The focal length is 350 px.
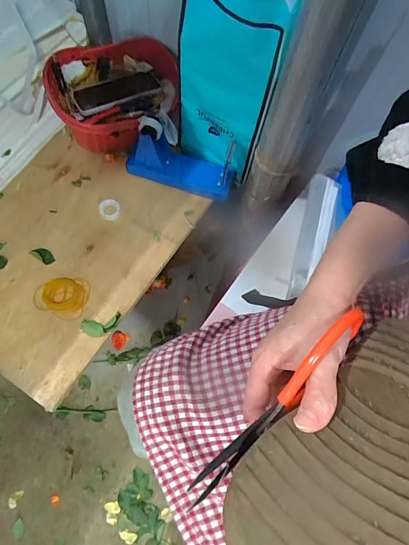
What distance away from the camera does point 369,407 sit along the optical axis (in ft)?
0.807

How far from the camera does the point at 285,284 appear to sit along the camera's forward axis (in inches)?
22.59

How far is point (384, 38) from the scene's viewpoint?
42.6 cm

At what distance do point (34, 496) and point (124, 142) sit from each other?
2.583 feet

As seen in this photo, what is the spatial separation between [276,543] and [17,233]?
62.9 centimetres

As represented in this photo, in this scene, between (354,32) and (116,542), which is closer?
(354,32)

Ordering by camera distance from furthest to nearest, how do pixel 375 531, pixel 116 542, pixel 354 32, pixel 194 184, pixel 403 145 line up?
1. pixel 116 542
2. pixel 194 184
3. pixel 354 32
4. pixel 403 145
5. pixel 375 531

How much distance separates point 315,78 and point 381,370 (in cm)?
35.3

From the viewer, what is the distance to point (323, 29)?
371mm

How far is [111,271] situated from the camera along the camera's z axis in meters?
0.622

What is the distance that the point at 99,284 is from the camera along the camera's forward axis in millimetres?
611

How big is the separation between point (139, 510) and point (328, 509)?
72.8 cm

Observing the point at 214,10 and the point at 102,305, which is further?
the point at 102,305

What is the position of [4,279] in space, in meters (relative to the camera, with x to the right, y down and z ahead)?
(-0.344, 0.011, 0.600)

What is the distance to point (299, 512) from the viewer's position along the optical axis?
20.1cm

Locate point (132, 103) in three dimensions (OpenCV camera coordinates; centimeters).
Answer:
(-12.8, -30.0, 62.1)

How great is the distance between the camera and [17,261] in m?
0.614

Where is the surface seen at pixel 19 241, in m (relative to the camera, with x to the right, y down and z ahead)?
(-0.335, -0.056, 0.633)

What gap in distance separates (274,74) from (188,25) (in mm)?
135

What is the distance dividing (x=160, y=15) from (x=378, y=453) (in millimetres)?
706

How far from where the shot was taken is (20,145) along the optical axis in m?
0.681

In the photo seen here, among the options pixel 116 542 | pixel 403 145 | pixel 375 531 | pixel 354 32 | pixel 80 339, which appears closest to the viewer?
pixel 375 531

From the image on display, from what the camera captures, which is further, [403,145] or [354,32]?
[354,32]
